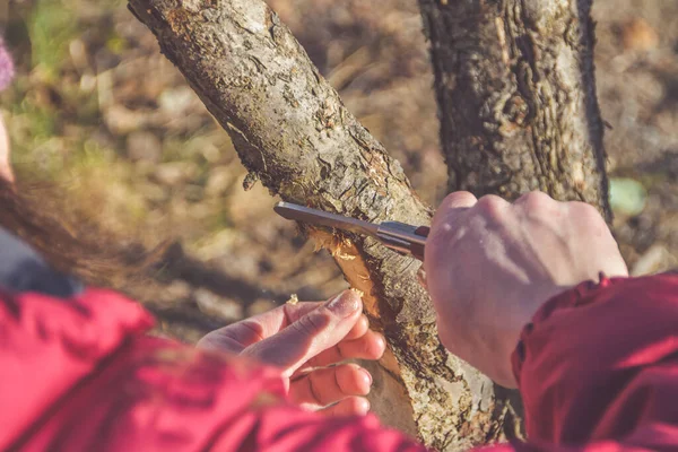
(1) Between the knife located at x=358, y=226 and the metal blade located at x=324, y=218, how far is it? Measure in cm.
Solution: 2.1
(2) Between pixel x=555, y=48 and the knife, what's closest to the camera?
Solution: knife
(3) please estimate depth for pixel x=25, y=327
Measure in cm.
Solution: 35.6
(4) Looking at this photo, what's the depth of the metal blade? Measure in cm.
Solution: 53.6
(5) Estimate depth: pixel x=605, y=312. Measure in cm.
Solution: 39.2
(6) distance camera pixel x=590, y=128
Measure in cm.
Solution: 66.7
